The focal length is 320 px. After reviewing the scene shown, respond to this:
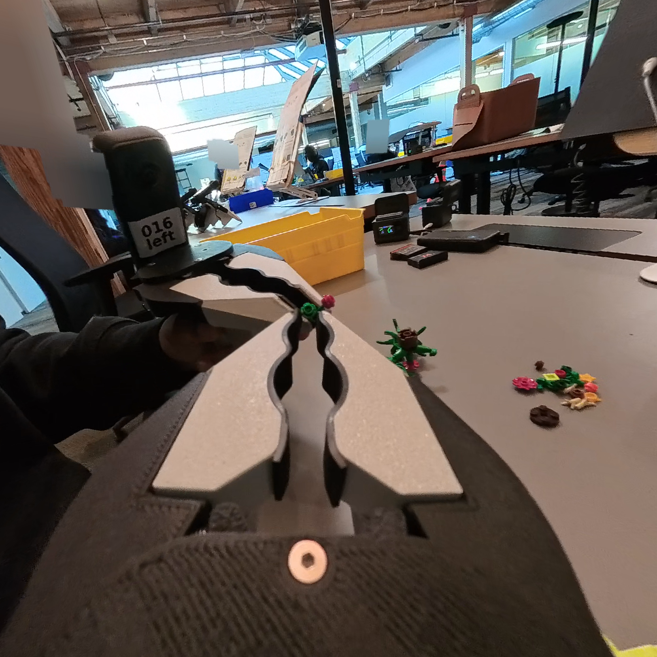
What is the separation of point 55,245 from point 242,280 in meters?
1.318

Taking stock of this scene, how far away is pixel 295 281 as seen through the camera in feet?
0.594

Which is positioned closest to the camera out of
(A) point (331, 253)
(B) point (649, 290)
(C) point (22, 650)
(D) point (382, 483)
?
(C) point (22, 650)

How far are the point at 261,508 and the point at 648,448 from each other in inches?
8.94

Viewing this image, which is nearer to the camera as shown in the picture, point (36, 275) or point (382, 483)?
point (382, 483)

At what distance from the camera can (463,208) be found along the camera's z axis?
264.0 centimetres

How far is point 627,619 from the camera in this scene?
126 millimetres

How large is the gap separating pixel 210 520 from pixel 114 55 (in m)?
7.102

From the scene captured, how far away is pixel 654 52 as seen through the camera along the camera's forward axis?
34.3cm

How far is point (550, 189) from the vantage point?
2.055 meters

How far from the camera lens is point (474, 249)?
55.3 cm

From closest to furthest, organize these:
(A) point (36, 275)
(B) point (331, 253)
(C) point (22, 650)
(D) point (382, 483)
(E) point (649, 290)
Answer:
(C) point (22, 650) < (D) point (382, 483) < (E) point (649, 290) < (B) point (331, 253) < (A) point (36, 275)

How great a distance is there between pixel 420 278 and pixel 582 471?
1.153ft

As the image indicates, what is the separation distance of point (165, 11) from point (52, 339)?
6.927m

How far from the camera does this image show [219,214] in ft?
4.063

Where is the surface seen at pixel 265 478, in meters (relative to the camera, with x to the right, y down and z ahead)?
(-0.014, 0.033, 0.067)

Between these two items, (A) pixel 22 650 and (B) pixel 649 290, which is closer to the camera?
(A) pixel 22 650

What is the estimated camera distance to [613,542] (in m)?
0.150

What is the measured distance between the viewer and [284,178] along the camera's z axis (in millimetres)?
1310

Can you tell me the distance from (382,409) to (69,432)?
389 millimetres

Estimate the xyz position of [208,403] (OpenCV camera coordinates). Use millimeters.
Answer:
(-32, 20, 82)

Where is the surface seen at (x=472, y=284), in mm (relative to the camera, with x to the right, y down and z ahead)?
(190, -58, 442)
